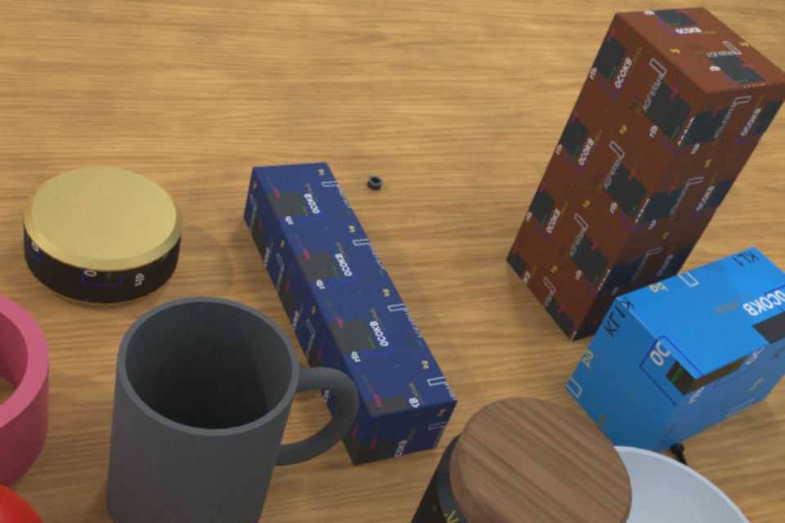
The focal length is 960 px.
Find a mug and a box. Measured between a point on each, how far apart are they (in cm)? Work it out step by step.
Mug: pixel (209, 388), depth ≈ 45.9 cm
Box: pixel (643, 161), depth ≈ 52.0 cm
Offset in the image plane ≈ 25.1 cm
Depth offset = 52.0 - 45.9 = 6.1 cm
Straight-line distance = √(offset in the image plane² + depth offset²) = √(25.1² + 6.1²) = 25.8 cm
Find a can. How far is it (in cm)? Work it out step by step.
Position in the image: (101, 235)
Opposite edges: (24, 235), (181, 235)
Apparent span = 181 - 24 = 157 px
Real span ≈ 8.2 cm
Distance from the camera = focal length × real span / apparent span = 960 × 8.2 / 157 = 50.1 cm
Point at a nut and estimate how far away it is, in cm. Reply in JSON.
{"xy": [374, 183], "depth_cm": 66.0}
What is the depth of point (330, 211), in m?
0.569
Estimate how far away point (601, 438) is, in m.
0.359
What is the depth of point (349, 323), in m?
0.507
